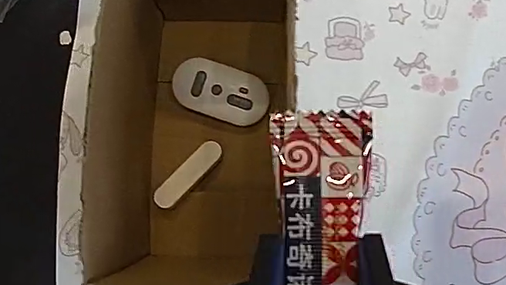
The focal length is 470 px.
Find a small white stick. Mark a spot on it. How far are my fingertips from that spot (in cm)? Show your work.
Where the fingertips would meet: pixel (319, 249), depth ≈ 13.1 cm
Small white stick: pixel (188, 175), depth ≈ 33.9 cm
Ahead = object depth - fingertip depth = 33.9 - 13.1 = 20.8 cm
Right of the fingertips ≈ -9.7 cm
Down from the fingertips ≈ 0.2 cm
Distance = sqrt(ahead^2 + right^2 + down^2) = sqrt(20.8^2 + (-9.7)^2 + 0.2^2) = 23.0 cm
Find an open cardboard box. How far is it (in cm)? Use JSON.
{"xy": [113, 110], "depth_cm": 26.1}
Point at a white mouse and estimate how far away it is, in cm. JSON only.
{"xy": [217, 86], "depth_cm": 34.6}
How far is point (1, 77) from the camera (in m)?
0.348
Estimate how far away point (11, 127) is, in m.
0.342
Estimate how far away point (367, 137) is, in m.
0.127
